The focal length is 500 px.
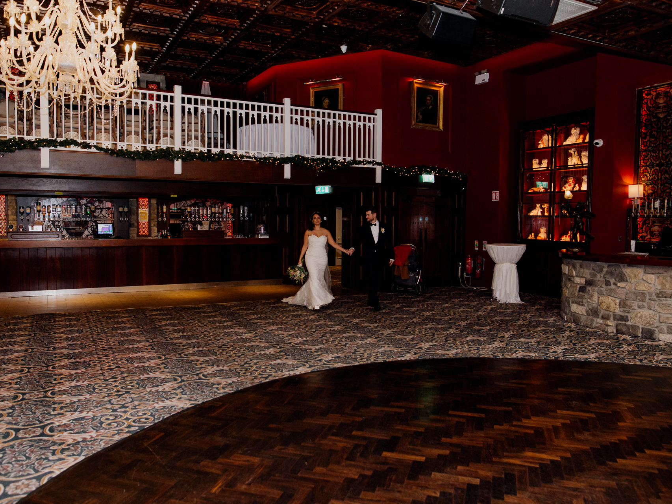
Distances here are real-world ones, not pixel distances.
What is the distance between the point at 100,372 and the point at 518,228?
29.5 ft

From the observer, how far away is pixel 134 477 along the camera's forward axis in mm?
2856

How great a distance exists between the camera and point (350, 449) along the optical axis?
326cm

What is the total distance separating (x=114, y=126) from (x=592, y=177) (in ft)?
28.6

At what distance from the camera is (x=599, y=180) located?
365 inches

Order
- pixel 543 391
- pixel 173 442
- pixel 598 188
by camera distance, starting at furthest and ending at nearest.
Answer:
pixel 598 188 > pixel 543 391 > pixel 173 442

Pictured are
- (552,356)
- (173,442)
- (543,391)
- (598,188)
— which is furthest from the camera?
(598,188)

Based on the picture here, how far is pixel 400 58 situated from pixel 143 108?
5.58 m

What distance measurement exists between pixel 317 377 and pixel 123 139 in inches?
235

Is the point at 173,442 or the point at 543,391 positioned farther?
the point at 543,391

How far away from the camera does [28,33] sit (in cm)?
558

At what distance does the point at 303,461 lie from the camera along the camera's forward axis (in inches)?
122

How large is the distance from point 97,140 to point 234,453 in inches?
263

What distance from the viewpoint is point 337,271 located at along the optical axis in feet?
50.5

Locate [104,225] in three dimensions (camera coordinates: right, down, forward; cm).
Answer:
(-569, -66, 1219)

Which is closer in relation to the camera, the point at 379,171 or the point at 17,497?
the point at 17,497

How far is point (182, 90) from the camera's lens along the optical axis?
45.6ft

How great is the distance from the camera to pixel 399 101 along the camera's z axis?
36.5ft

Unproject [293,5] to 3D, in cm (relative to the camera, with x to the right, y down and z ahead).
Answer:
(-77, -443, 899)

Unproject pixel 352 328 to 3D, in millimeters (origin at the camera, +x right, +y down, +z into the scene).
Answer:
(230, 1069, 7028)

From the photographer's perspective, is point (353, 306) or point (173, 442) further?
point (353, 306)

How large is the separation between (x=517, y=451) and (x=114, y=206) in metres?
11.6

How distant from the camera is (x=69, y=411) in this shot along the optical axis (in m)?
3.85
